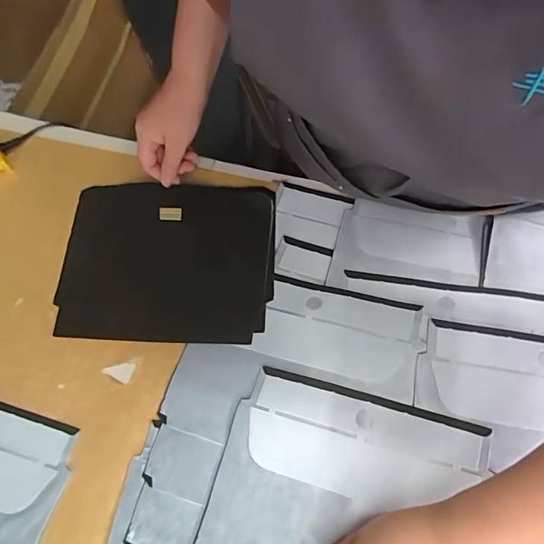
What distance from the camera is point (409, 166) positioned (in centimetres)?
29.0

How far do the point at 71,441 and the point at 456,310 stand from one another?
1.444 ft

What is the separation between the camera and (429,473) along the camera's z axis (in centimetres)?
37.9

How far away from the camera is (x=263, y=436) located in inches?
16.39

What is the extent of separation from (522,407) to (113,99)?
1050mm

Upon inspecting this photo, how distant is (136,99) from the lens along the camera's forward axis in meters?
1.140

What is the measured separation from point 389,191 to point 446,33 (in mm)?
189

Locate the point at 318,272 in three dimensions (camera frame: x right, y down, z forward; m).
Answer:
(0.056, 0.004, 0.508)

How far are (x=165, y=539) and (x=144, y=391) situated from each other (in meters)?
0.150

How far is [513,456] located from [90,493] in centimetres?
41.8

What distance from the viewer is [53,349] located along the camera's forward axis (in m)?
0.508

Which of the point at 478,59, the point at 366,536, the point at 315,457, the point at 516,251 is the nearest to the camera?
the point at 478,59

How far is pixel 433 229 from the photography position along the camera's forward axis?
0.522 m

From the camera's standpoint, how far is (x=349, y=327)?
18.29 inches

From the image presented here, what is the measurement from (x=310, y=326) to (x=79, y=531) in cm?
31.4

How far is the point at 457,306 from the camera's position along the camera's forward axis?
17.97 inches

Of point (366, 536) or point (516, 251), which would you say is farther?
point (516, 251)

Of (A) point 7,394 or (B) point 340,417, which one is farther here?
(A) point 7,394

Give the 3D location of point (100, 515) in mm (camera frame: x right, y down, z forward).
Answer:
(-172, 248, 423)

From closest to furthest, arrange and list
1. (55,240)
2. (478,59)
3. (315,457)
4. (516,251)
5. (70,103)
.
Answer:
(478,59), (315,457), (516,251), (55,240), (70,103)

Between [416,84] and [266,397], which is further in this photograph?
[266,397]

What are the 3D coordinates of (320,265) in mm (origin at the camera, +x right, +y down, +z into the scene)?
(60, -5, 513)

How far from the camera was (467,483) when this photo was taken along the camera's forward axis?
37.4 cm
